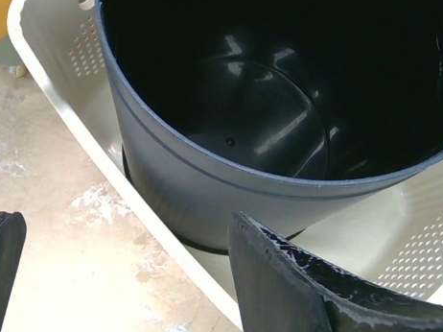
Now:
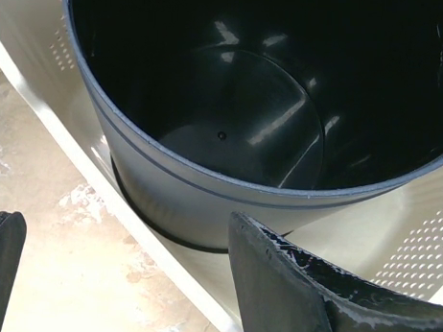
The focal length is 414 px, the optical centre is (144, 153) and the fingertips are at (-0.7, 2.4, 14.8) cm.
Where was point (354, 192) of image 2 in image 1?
[361, 182]
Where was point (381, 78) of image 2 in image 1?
[383, 87]
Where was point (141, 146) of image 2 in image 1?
[165, 139]
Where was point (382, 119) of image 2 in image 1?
[384, 126]
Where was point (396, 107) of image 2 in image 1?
[398, 114]
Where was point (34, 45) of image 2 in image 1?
[54, 50]
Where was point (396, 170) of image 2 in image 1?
[398, 166]
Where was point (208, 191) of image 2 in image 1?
[225, 182]
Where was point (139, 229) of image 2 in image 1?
[156, 226]
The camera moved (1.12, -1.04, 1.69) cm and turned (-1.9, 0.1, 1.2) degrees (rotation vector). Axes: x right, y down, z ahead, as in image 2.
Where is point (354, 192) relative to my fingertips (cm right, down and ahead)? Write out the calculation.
Match in image 1: (361, 182)
Lens distortion: small
With the camera's turn undone = (361, 182) rotated by (1.9, -0.1, -1.2) degrees = (360, 164)
Parallax in y = 164 − 192 = -28 px
Pixels from centre = 164 − 153 = 11 px
Depth = (focal length × move down − pixels from centre × move ahead) / parallax = (414 × (-1.04) − 11 × 1.69) / (-28) = (-430.56 − 18.59) / (-28) = -449.15 / (-28) = 16.0 cm
Right of the camera = (x − centre x) × depth / focal length = (354 − 144) × 16.0 / 414 = 8.1 cm
Down from the camera = (y − centre y) × depth / focal length = (192 − 153) × 16.0 / 414 = 1.5 cm
From the fingertips = (right, down, depth) − fingertips = (8.1, 1.5, 16.0) − (-0.7, 2.4, 14.8) = (8.8, -0.9, 1.2) cm
Is that point where the fingertips would close? no
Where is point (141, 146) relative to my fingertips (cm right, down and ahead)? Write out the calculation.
Match in image 1: (165, 139)
Lens distortion: small
With the camera's turn undone = (165, 139) rotated by (1.9, -0.1, -1.2) degrees = (164, 125)
Parallax in x = 164 − 141 = 23 px
Pixels from centre = 164 − 144 = 20 px
Depth = (focal length × move right − pixels from centre × move ahead) / parallax = (414 × 1.12 − 20 × 1.69) / 23 = (463.68 − 33.8) / 23 = 429.88 / 23 = 18.7 cm
Right of the camera = (x − centre x) × depth / focal length = (141 − 144) × 18.7 / 414 = -0.1 cm
Down from the camera = (y − centre y) × depth / focal length = (146 − 153) × 18.7 / 414 = -0.3 cm
From the fingertips = (right, down, depth) − fingertips = (-0.1, -0.3, 18.7) − (-0.7, 2.4, 14.8) = (0.6, -2.7, 3.9) cm
Is that point where the fingertips would close? no
